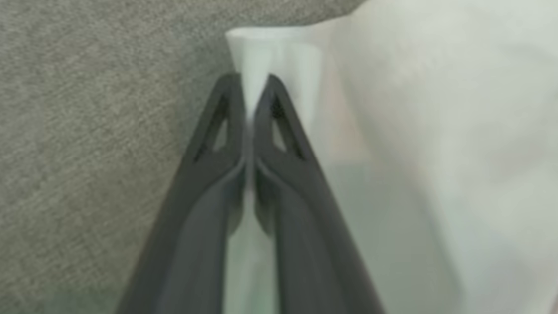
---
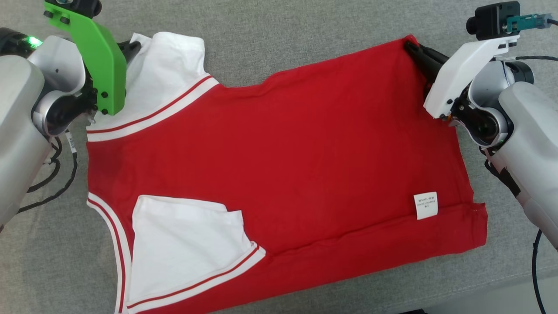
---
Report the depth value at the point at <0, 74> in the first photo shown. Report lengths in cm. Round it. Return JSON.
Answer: {"estimate_cm": 11}
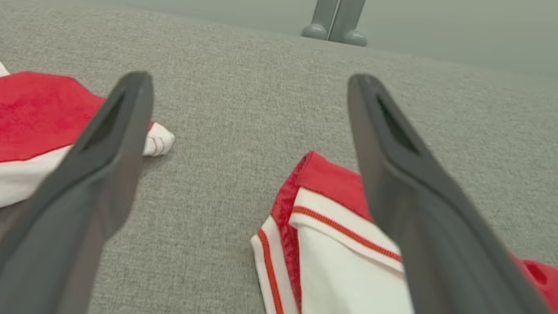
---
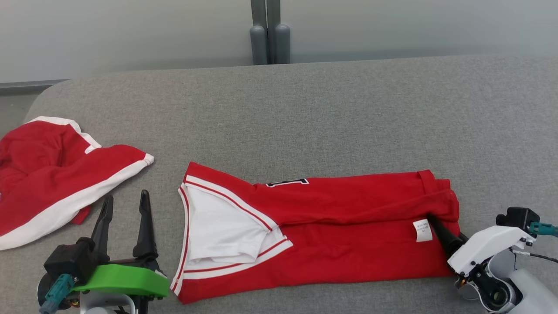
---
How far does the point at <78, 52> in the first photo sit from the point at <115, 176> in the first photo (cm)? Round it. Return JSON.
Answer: {"estimate_cm": 3}
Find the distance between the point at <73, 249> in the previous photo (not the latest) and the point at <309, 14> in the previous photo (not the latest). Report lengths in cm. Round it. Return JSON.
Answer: {"estimate_cm": 73}
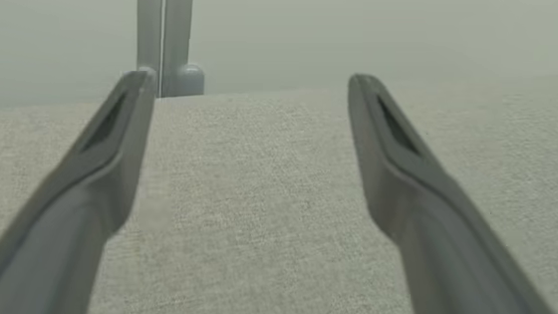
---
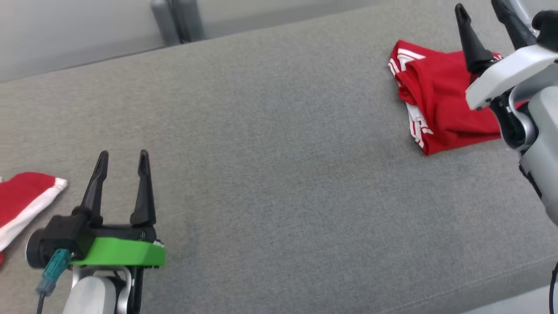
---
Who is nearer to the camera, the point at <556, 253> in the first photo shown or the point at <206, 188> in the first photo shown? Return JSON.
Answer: {"estimate": "point at <206, 188> in the first photo shown"}
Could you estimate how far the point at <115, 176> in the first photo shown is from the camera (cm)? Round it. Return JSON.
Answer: {"estimate_cm": 11}
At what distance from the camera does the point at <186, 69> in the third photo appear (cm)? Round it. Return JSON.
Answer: {"estimate_cm": 36}
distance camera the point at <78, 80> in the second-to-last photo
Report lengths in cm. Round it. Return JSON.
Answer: {"estimate_cm": 65}
